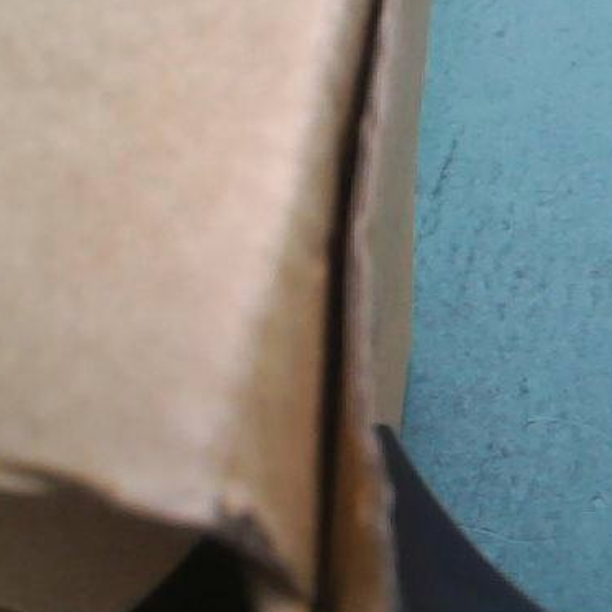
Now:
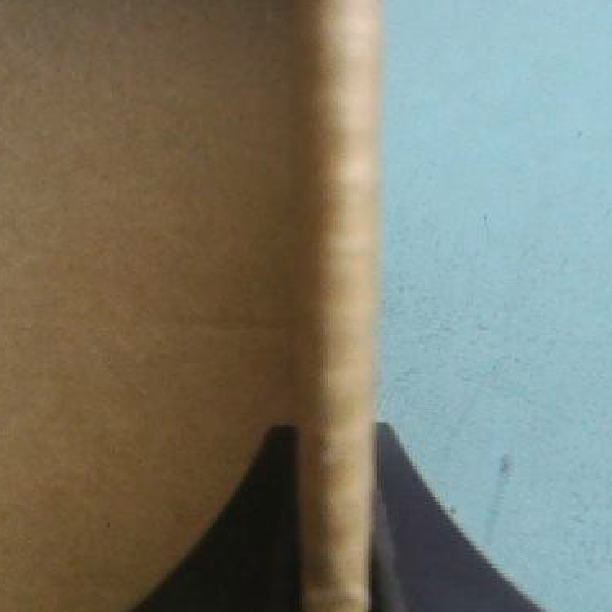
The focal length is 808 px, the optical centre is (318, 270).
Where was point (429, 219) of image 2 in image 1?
out of view
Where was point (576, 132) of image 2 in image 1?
out of view
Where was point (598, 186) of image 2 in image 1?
out of view
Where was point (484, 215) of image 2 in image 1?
out of view
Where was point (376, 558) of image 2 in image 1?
on the gripper
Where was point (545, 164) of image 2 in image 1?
out of view
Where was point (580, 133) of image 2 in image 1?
out of view
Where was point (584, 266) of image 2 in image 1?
out of view
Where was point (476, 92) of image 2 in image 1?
out of view
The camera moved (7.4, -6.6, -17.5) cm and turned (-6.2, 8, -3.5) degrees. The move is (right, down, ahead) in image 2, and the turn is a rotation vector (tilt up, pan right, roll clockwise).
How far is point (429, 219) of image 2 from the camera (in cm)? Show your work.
Same point in image 1: out of view, so can't triangulate
Depth by eye ≈ 48.4 cm
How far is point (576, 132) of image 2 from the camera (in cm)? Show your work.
Same point in image 1: out of view, so can't triangulate
Depth by eye ≈ 51.4 cm
